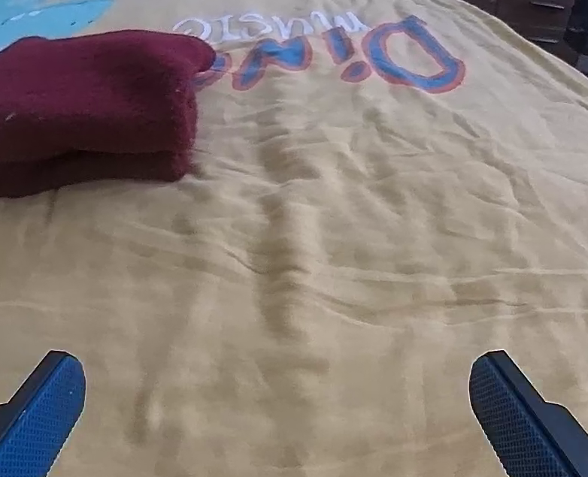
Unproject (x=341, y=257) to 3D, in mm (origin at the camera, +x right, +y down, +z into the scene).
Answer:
(30, 12, 292)

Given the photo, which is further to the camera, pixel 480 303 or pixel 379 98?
pixel 379 98

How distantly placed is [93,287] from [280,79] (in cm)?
29.1

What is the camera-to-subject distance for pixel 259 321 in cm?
26.1

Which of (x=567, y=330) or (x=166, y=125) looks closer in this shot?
(x=567, y=330)

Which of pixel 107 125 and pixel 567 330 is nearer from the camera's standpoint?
pixel 567 330

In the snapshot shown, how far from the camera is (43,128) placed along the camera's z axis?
30.7 centimetres

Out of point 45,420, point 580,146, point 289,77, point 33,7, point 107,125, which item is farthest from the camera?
point 33,7

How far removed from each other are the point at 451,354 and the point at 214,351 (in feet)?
0.432

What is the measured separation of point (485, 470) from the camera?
195 millimetres

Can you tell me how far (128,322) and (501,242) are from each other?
24.9 cm

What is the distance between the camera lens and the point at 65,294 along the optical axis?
10.80 inches

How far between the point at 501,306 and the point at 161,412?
0.207 meters

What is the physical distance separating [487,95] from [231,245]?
33.3cm

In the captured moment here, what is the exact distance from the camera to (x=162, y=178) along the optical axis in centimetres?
34.8

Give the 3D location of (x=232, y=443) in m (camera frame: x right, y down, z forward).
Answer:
(-0.029, 0.100, 0.209)

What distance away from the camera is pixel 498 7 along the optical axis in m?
1.523

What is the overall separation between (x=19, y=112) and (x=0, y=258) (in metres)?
0.113

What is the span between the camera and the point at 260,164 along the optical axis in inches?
14.31

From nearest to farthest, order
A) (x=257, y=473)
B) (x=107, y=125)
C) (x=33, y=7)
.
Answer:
(x=257, y=473) → (x=107, y=125) → (x=33, y=7)

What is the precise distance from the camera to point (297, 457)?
0.205 metres

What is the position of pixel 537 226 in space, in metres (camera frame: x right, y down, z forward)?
(0.180, -0.007, 0.309)

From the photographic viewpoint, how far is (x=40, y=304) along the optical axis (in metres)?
0.268
